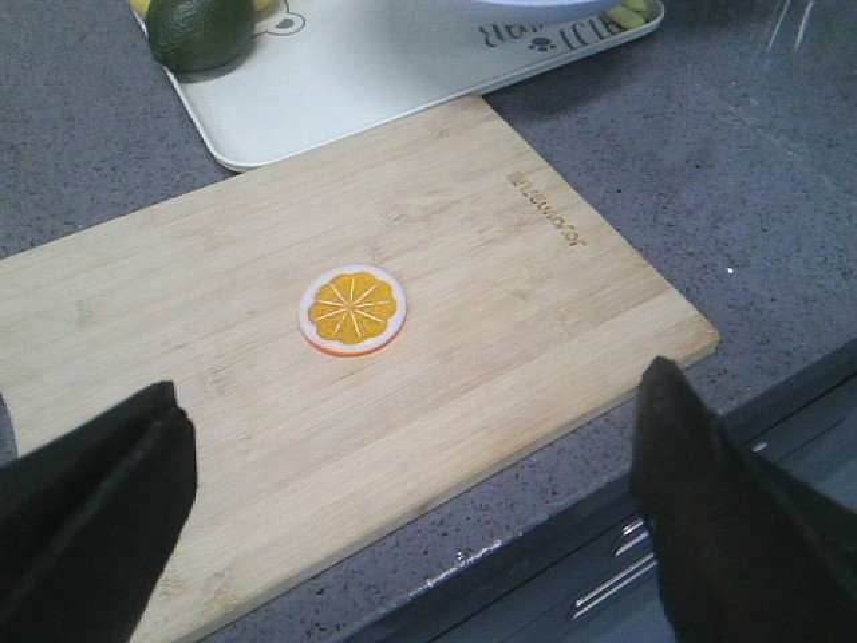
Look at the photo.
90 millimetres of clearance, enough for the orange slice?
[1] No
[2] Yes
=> 2
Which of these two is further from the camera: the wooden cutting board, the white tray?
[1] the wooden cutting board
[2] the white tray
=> 2
